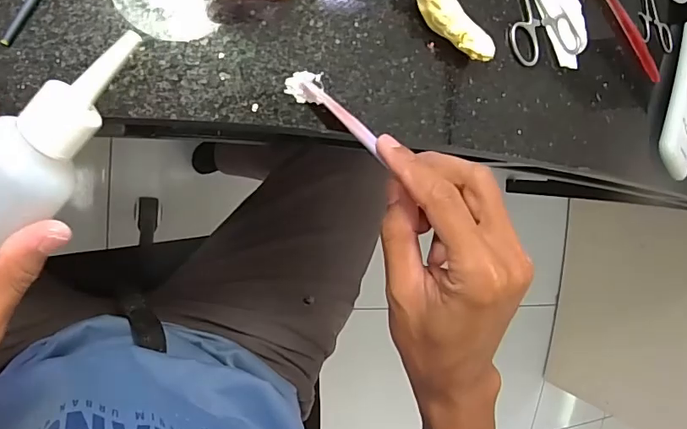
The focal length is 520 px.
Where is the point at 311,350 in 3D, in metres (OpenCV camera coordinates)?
(-0.030, 0.142, 0.537)

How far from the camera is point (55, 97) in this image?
165 mm

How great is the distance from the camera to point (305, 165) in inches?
23.74

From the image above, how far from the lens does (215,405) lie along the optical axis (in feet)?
1.151

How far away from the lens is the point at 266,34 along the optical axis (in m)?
0.257

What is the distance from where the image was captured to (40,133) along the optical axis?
0.164 metres

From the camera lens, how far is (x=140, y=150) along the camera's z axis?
0.914m

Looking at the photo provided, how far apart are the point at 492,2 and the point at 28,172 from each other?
0.294 meters

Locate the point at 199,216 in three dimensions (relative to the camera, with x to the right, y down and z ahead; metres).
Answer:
(-0.283, 0.004, 0.999)

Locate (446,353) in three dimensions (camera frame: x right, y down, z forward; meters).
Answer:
(0.055, 0.067, 0.256)

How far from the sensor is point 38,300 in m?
0.522

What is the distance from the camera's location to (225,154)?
875 millimetres

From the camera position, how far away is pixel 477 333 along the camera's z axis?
25.0 centimetres
